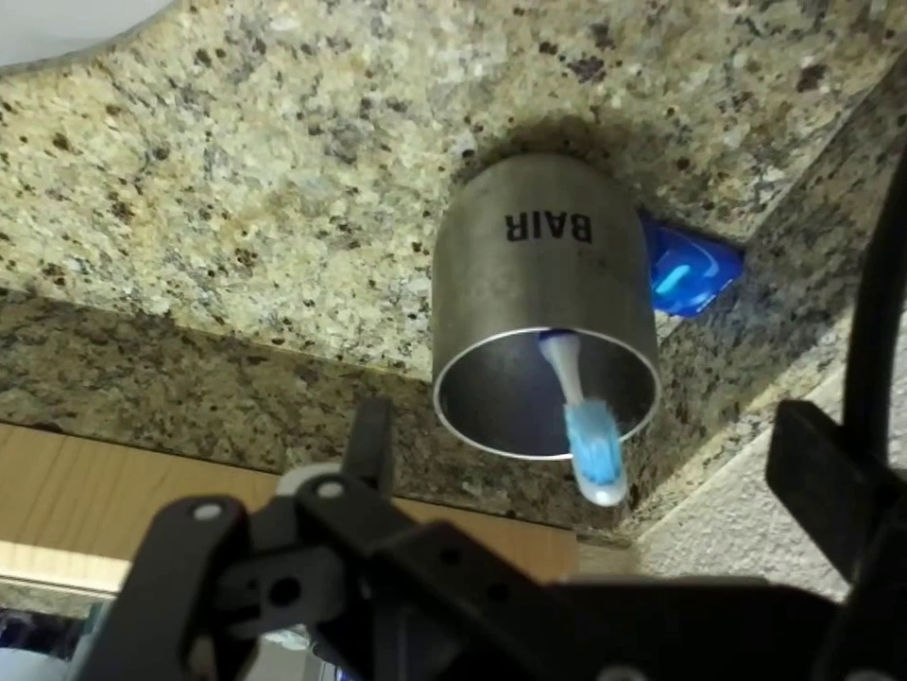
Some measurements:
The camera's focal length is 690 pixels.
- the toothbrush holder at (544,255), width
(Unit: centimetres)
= 7.9
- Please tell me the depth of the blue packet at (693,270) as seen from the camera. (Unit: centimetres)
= 30.8
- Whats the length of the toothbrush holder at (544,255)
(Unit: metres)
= 0.118
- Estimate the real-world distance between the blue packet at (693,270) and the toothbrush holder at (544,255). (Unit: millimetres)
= 108
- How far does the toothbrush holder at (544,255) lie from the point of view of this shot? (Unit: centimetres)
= 23.1
